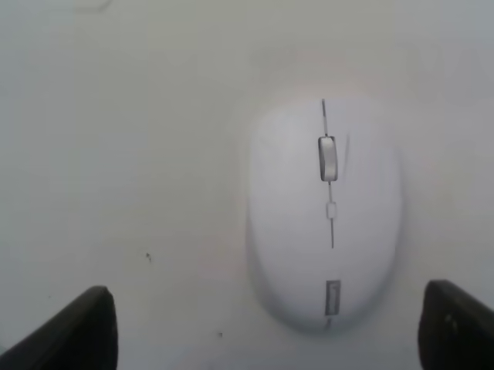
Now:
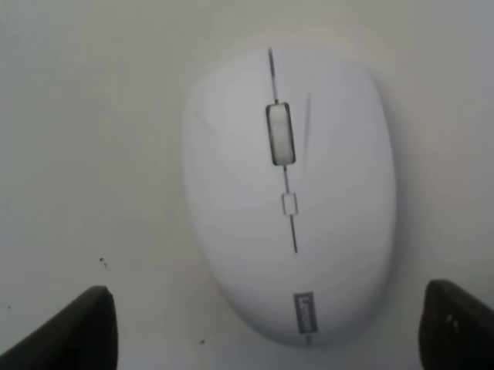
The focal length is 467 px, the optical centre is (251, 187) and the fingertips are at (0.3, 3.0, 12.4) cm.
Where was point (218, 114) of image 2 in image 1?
[281, 140]
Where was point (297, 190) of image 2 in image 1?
[338, 200]
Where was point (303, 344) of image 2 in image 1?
[322, 327]
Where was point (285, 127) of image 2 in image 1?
[332, 153]
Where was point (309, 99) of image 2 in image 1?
[349, 136]
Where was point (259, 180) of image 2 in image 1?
[310, 191]
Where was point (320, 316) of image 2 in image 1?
[343, 301]
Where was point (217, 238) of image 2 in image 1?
[270, 234]
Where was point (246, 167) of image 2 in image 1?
[301, 181]
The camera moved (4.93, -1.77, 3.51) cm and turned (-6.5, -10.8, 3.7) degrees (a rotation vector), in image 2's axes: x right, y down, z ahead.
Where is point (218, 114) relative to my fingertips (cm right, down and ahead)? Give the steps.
Match in image 1: (281, 140)
Lens distortion: small
With the camera's turn undone = (281, 140) rotated by (6.5, 10.8, -3.7) degrees = (368, 78)
Disparity in x = 368 − 218 = 150 px
Pixels from centre = 368 − 251 = 117 px
Depth = (focal length × move right − pixels from centre × move ahead) / disparity = (467 × 4.93 − 117 × 3.51) / 150 = (2302.31 − 410.67) / 150 = 1891.64 / 150 = 12.6 cm
Right of the camera = (x − centre x) × depth / focal length = (218 − 251) × 12.6 / 467 = -0.9 cm
Down from the camera = (y − centre y) × depth / focal length = (114 − 187) × 12.6 / 467 = -2.0 cm
From the fingertips = (right, down, depth) − fingertips = (-0.9, -2.0, 12.6) − (0.3, 3.0, 12.4) = (-1.2, -5.0, 0.2) cm
Is that point where the fingertips would close? no
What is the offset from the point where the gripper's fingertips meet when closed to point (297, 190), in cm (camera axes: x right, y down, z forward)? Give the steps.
Match in image 1: (338, 200)
Lens distortion: small
With the camera's turn undone = (338, 200) rotated by (6.5, 10.8, -3.7) degrees = (433, 137)
Disparity in x = 433 − 297 = 136 px
Pixels from centre = 433 − 251 = 182 px
Depth = (focal length × move right − pixels from centre × move ahead) / disparity = (467 × 4.93 − 182 × 3.51) / 136 = (2302.31 − 638.82) / 136 = 1663.49 / 136 = 12.2 cm
Right of the camera = (x − centre x) × depth / focal length = (297 − 251) × 12.2 / 467 = 1.2 cm
Down from the camera = (y − centre y) × depth / focal length = (190 − 187) × 12.2 / 467 = 0.1 cm
From the fingertips = (right, down, depth) − fingertips = (1.2, 0.1, 12.2) − (0.3, 3.0, 12.4) = (0.9, -2.9, -0.2) cm
Is that point where the fingertips would close? no
